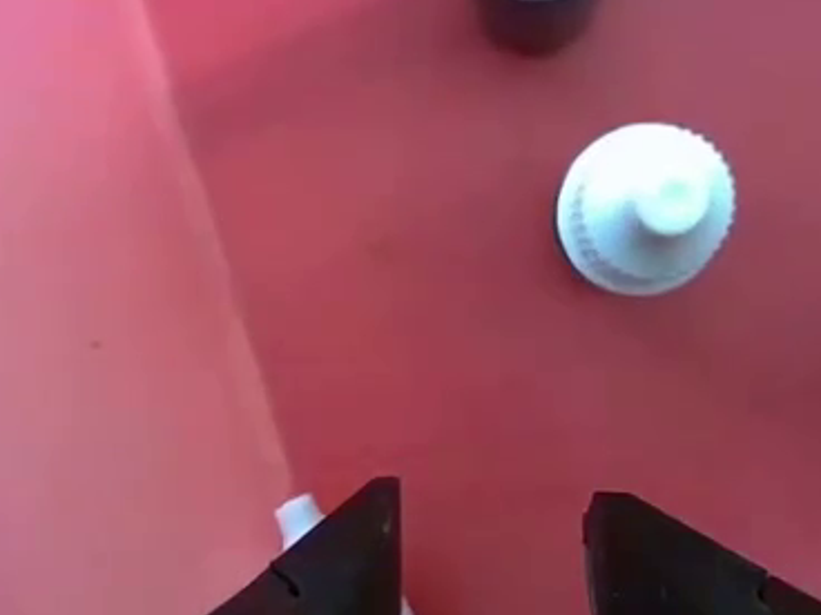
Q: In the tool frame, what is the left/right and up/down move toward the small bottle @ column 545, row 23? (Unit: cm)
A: right 0.6 cm, then up 6.9 cm
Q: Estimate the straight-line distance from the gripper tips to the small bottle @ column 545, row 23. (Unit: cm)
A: around 7.2 cm
